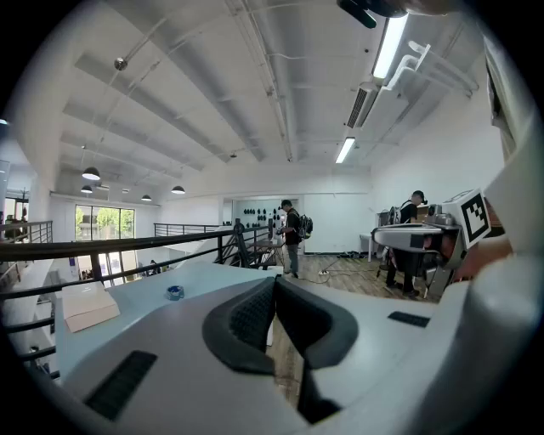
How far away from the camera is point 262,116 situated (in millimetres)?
2609

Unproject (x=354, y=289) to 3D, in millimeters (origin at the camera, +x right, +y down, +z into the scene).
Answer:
(1404, 1237, 1814)

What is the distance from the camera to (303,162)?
4.406 m

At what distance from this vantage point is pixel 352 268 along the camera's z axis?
108.31 inches

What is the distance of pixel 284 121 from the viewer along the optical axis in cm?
234.6

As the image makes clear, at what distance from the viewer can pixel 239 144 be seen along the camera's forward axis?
12.735 ft

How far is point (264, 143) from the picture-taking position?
3689 mm

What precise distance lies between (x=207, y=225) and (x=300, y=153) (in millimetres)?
4695

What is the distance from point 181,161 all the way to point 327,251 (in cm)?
638.4

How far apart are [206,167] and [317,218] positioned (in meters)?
5.225

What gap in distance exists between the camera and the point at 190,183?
5376 millimetres

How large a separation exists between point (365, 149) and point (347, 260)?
11.495ft

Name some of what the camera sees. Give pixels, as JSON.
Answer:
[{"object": "backpack", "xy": [306, 226]}]

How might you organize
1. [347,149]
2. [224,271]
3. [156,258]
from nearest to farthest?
1. [224,271]
2. [347,149]
3. [156,258]

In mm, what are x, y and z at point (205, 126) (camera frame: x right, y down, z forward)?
(-1867, -2525, 2852)

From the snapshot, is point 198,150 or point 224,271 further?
point 198,150

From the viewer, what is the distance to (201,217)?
5.303 meters
